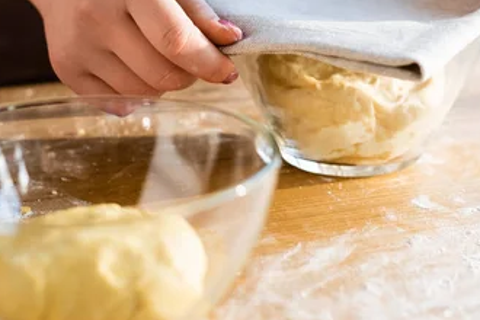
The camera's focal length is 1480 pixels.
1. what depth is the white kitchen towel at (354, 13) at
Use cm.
I'd estimate 103.7 centimetres.
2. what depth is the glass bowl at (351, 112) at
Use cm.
I'd estimate 102.7 centimetres.
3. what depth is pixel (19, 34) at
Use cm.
I'd estimate 137.3 centimetres.
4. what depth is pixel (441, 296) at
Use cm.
I'd estimate 87.4 centimetres.
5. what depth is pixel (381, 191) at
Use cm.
I'd estimate 103.0 centimetres.
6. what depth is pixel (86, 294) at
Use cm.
I'd estimate 78.8 centimetres.
